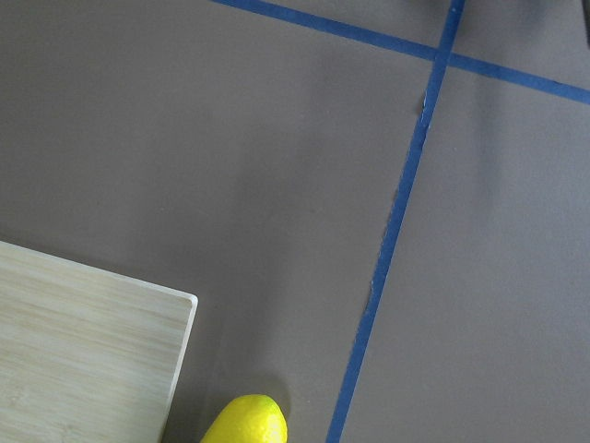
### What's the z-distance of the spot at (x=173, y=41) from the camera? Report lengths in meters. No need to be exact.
about 0.33m

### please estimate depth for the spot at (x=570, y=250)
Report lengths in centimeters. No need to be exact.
about 32cm

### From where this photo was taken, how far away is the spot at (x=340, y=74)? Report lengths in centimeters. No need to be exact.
about 33cm

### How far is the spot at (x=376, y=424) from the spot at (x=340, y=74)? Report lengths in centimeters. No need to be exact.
about 27cm

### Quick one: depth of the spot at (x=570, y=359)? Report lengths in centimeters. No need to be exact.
about 32cm

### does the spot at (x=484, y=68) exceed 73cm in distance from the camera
no

